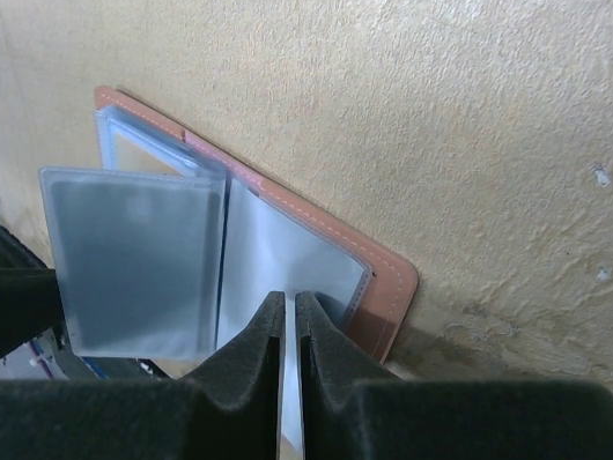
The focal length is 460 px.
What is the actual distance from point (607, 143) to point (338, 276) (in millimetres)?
75

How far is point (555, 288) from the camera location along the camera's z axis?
0.319 feet

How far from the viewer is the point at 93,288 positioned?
166 millimetres

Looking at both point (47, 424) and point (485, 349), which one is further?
point (485, 349)

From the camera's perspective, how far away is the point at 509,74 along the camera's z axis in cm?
9.0

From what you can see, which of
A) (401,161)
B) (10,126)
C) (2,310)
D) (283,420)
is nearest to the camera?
(401,161)

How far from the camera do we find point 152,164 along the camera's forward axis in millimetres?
169

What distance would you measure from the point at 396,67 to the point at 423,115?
1.3cm

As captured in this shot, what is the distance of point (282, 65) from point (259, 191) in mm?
40

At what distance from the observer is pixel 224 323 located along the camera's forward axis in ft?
0.62

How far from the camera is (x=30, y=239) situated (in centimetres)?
38.6

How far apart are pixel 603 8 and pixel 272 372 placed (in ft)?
0.28

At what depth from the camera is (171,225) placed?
0.16m

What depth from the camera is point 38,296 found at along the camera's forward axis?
165 mm

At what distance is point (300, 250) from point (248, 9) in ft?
0.23

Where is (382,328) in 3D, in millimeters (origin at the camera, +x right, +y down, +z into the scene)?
(22, 29, 131)

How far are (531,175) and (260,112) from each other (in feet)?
0.26

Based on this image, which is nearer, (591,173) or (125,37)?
(591,173)

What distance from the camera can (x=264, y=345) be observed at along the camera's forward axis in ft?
0.31

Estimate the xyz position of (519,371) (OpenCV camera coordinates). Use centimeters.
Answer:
(5.2, 3.4, 10.9)

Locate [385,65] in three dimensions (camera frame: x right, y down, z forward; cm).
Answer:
(1.8, -3.8, 10.7)

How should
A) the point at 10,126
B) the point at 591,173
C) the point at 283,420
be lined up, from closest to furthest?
the point at 591,173, the point at 283,420, the point at 10,126

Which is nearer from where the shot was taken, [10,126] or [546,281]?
[546,281]
